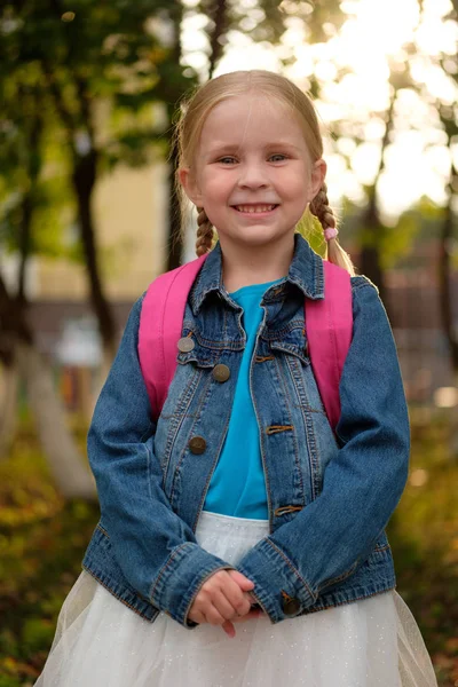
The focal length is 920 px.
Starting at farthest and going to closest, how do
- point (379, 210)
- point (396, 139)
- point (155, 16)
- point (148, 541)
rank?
point (379, 210) > point (396, 139) > point (155, 16) > point (148, 541)

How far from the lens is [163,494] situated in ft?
6.81

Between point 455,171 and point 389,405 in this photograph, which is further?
point 455,171

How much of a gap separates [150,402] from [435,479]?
7853 millimetres

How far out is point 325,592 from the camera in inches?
80.4

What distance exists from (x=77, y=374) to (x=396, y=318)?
6.47 meters

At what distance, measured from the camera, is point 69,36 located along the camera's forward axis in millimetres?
5527

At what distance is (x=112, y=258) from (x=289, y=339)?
11.1 meters

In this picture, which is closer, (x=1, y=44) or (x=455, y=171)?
(x=1, y=44)

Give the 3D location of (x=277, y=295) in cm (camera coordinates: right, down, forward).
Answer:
(12, -11, 220)

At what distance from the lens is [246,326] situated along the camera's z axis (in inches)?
86.0

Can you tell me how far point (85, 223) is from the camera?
7656 mm

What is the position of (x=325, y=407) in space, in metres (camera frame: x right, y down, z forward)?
(0.22, 0.15, 2.14)

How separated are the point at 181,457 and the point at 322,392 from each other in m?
0.36

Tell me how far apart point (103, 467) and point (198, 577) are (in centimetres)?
35

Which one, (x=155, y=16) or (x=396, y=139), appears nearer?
(x=155, y=16)

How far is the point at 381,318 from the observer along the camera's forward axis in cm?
216

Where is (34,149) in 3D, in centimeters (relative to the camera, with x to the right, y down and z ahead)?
(-149, -149, 707)

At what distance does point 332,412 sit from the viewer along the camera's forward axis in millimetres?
2146

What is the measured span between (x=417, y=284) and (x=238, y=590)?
18.1 meters

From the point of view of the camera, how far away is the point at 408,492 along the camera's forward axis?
29.5 ft

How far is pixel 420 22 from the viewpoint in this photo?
20.0ft

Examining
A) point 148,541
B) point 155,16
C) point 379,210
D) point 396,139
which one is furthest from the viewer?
point 379,210
